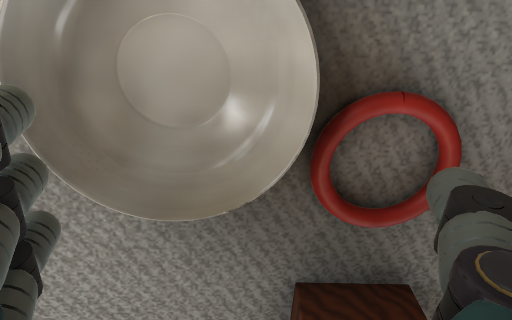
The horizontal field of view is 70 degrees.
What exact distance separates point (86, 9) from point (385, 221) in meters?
0.261

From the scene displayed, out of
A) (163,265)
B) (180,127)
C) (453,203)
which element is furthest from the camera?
(163,265)

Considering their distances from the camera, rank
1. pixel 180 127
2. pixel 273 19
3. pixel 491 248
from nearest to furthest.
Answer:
pixel 491 248
pixel 273 19
pixel 180 127

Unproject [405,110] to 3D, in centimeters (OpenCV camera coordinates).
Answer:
(10.4, -3.4, 25.5)

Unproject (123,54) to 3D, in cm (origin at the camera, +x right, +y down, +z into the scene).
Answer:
(-8.7, -6.9, 24.0)

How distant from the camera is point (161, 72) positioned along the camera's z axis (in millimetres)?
246

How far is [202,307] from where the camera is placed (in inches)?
14.04

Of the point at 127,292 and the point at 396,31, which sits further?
the point at 127,292

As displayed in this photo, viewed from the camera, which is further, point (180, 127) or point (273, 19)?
point (180, 127)

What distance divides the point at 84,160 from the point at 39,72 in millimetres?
60

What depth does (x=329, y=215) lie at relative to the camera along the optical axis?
12.27 inches

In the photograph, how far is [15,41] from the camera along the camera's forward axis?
0.660ft

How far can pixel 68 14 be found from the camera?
0.218m

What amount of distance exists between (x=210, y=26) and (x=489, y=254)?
0.193m

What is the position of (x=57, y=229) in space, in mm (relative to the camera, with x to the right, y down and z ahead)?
(-114, 40, 211)

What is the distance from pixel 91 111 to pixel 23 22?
6.6 cm

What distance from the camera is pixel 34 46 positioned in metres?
0.213

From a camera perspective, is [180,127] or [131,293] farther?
[131,293]

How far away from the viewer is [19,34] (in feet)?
0.661

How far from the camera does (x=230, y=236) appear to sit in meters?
0.319

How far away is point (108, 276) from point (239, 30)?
0.249 meters

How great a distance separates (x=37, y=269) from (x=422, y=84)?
0.873 ft

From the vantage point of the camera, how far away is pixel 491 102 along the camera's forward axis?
27.0cm
